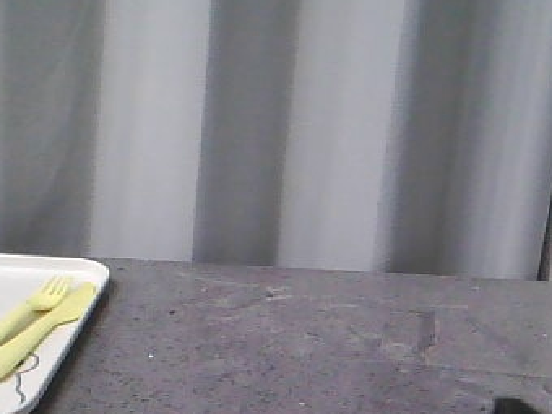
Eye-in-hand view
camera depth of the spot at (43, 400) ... 49.0 centimetres
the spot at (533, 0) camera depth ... 69.2 centimetres
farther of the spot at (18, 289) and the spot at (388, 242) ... the spot at (388, 242)
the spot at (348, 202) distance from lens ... 74.9 centimetres
